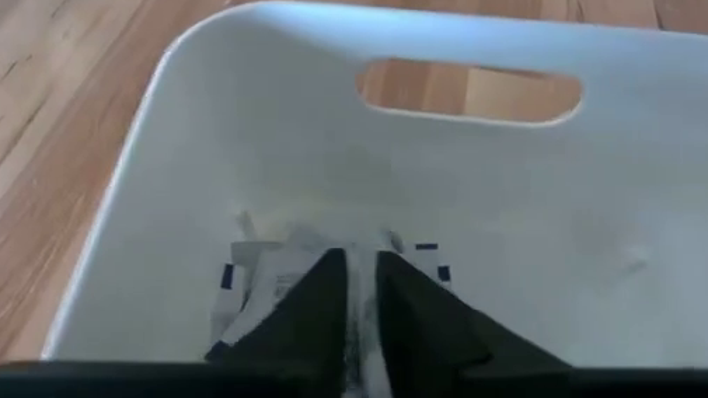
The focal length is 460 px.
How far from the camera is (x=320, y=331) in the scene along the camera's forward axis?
66 mm

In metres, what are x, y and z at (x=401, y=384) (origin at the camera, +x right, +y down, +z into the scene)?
(0.009, 0.034, 0.083)

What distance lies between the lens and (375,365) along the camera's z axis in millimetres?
114

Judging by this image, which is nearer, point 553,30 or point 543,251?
point 553,30

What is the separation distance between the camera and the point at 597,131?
128mm

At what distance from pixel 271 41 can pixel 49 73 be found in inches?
5.17

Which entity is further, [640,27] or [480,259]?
[640,27]

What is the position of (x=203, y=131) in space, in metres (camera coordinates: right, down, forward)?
(-0.038, -0.017, 0.113)

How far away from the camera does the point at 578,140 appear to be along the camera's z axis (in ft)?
0.428

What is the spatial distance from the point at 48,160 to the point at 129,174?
0.361 feet

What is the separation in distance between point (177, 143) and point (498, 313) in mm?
102

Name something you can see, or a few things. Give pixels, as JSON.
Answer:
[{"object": "white tray", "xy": [661, 192]}]

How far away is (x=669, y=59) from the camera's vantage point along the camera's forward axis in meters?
0.105

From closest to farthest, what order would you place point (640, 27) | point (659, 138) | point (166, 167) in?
point (166, 167), point (659, 138), point (640, 27)

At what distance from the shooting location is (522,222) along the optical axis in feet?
0.493

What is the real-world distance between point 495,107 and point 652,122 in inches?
2.61

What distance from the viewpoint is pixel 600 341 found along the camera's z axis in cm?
13.6

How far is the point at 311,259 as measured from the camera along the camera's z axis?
132 millimetres
